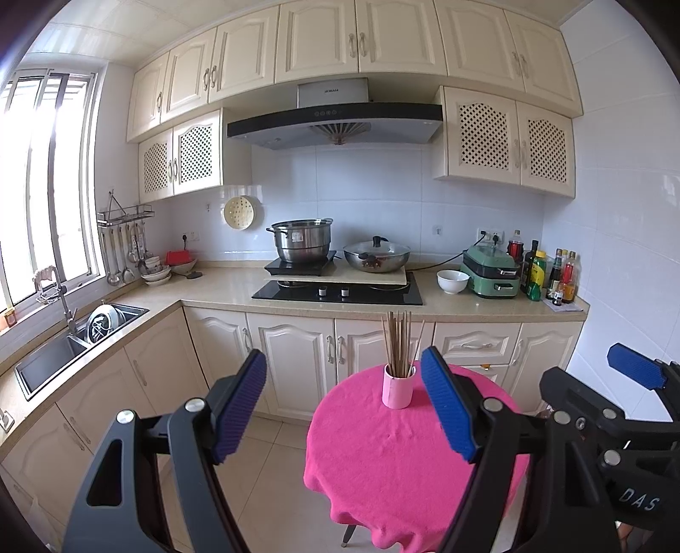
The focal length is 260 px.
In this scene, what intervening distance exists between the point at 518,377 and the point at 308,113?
1517 mm

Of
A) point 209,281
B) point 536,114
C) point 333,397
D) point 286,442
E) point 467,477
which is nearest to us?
point 467,477

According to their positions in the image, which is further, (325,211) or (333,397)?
(325,211)

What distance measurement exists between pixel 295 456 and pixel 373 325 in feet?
2.723

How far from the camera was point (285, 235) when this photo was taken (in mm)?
1166

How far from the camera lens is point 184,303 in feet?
3.835

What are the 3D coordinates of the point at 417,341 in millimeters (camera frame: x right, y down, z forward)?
(309, 232, 1032)

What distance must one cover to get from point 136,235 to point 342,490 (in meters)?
1.804

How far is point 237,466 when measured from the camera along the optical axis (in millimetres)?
1053

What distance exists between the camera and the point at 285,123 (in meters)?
0.887

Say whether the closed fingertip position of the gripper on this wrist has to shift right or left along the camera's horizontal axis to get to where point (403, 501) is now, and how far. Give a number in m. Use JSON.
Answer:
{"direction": "right", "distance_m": 0.123}

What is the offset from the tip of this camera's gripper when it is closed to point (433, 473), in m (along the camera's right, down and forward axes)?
(0.197, 0.369, 0.300)

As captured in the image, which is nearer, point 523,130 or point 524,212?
point 523,130

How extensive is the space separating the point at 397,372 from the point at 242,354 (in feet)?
2.853

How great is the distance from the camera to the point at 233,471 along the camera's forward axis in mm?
1013

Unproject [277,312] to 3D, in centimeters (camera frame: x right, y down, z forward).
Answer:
(-27.2, 11.8, 108.5)

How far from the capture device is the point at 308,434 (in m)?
0.568

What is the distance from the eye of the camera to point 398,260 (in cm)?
116.2

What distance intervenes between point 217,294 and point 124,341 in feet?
1.793

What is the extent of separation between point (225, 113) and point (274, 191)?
58.6 centimetres

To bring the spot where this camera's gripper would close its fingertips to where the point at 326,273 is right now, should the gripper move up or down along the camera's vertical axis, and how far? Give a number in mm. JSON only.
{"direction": "up", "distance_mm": 90}

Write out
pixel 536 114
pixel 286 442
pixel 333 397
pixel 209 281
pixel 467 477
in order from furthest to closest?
pixel 209 281 → pixel 286 442 → pixel 536 114 → pixel 333 397 → pixel 467 477

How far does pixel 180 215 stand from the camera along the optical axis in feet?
5.411

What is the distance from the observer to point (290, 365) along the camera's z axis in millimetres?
1190

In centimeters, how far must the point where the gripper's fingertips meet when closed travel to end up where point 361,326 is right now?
93.2

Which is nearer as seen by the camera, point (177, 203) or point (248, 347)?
point (248, 347)

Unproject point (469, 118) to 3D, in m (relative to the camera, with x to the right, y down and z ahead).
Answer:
(0.578, -0.754, 0.903)
